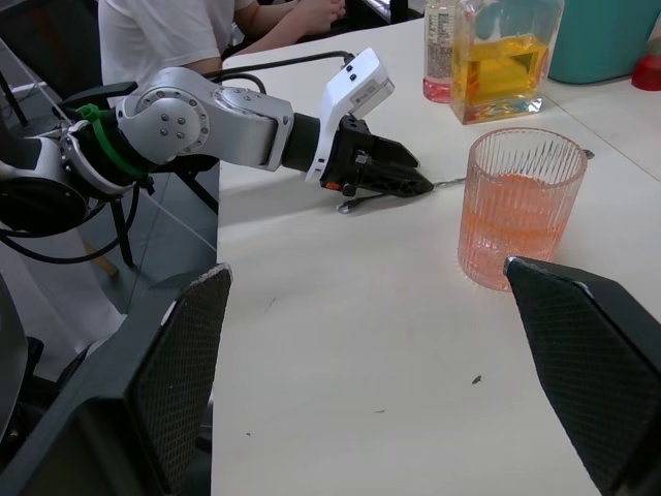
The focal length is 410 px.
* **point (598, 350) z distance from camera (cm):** 7
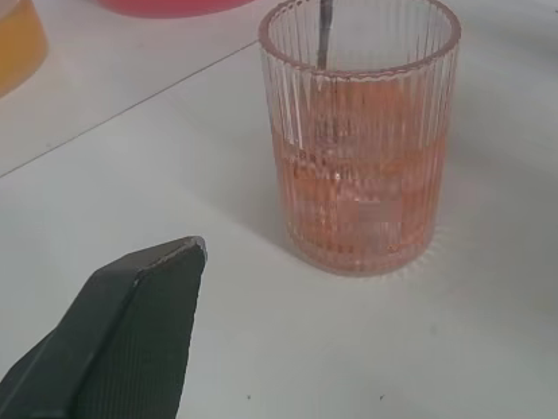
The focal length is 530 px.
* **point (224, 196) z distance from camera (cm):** 27
